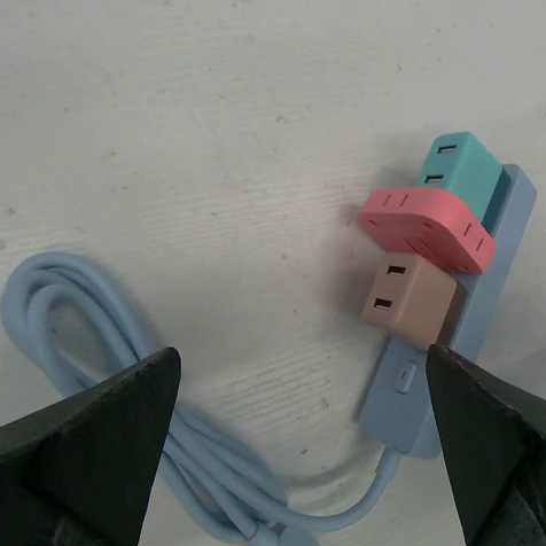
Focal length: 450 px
Which side of the photo is the teal adapter at (460, 166) not on, right or left?
Left
If I pad the canvas so the pink adapter at (429, 223) ends up centred, which side needs the extra padding, left or right?
Right
